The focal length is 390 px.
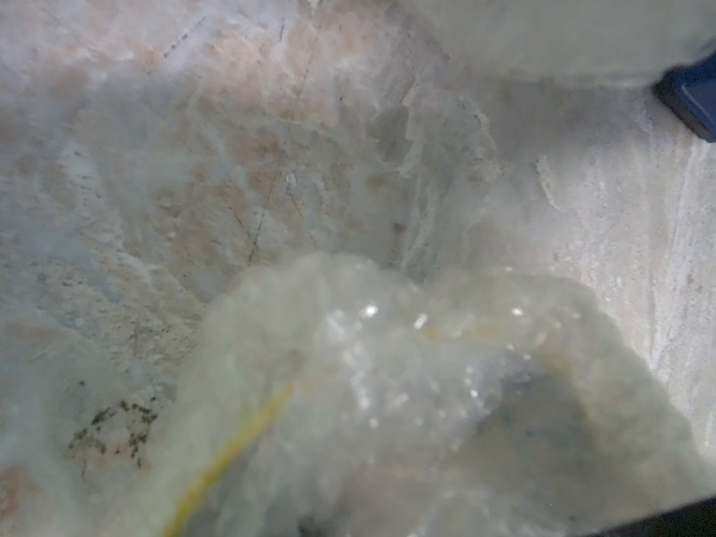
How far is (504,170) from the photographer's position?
16.8cm

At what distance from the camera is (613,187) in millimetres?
207

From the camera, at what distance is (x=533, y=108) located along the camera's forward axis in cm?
17.3

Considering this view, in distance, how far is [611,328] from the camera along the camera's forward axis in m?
0.217

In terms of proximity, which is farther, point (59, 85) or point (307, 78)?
point (307, 78)

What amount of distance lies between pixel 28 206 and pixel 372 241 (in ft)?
0.329

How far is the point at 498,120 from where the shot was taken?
0.537 feet

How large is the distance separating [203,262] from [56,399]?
1.96 inches

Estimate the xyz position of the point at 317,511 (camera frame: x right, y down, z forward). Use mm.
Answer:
(-10, 51, 87)

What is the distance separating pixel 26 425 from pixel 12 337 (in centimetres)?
2.2

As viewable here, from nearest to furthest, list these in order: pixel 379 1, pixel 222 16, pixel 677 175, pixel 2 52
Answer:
pixel 2 52
pixel 222 16
pixel 379 1
pixel 677 175

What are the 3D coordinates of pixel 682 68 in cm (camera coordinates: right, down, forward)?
(15.3, -9.0, 20.8)

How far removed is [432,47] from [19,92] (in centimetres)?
12.8

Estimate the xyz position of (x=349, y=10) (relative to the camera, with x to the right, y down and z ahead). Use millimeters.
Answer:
(-4, -78, 126)

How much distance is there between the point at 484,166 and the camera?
16.2cm

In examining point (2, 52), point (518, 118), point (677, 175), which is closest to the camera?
point (2, 52)

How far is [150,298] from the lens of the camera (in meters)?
0.101

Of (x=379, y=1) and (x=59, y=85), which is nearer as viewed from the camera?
(x=59, y=85)

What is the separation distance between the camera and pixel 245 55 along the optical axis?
0.109 m

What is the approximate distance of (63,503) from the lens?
9.4 centimetres

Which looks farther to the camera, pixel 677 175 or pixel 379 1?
pixel 677 175

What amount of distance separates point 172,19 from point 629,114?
21.1 cm
